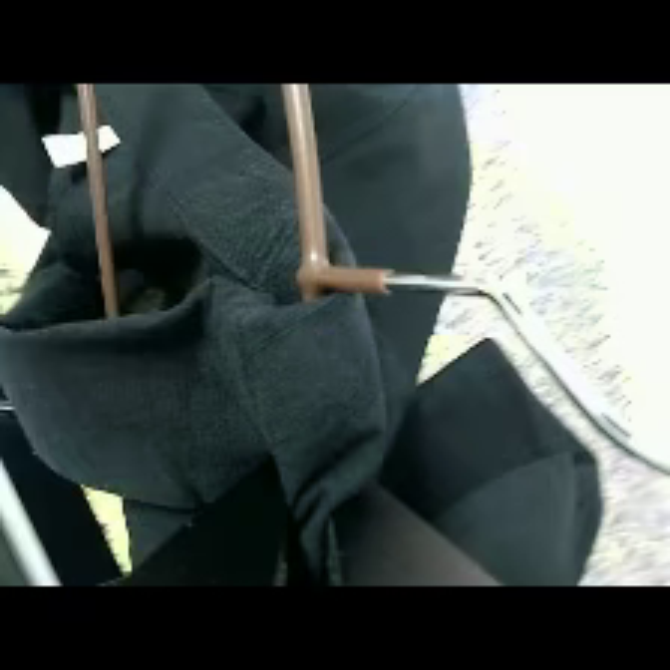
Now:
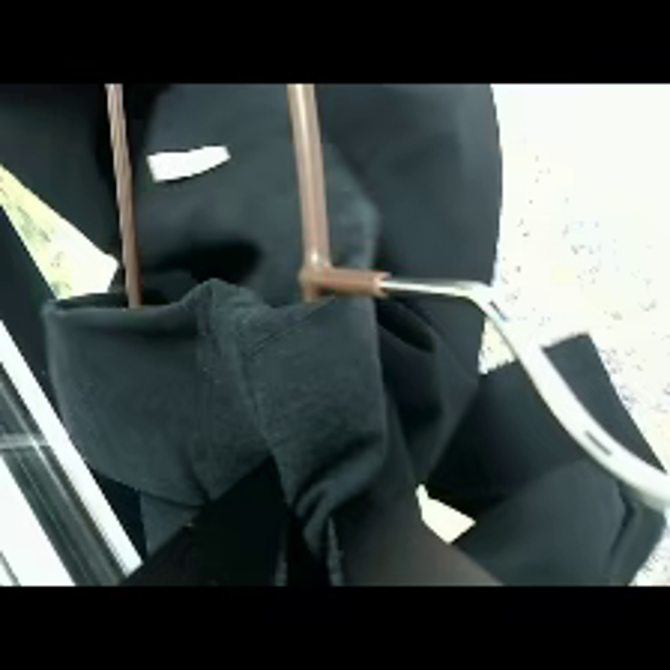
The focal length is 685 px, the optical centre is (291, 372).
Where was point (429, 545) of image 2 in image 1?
on the gripper
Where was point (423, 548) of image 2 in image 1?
on the gripper
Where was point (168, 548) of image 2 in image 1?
on the gripper
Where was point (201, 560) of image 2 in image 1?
on the gripper
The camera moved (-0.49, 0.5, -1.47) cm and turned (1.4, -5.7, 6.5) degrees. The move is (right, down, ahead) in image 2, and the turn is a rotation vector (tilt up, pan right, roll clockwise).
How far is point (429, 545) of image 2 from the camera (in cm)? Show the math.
In image 1: it moves with the camera, so can't triangulate
Depth: about 13.4 cm
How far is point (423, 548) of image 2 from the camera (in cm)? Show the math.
In image 1: it moves with the camera, so can't triangulate
Depth: about 13.3 cm
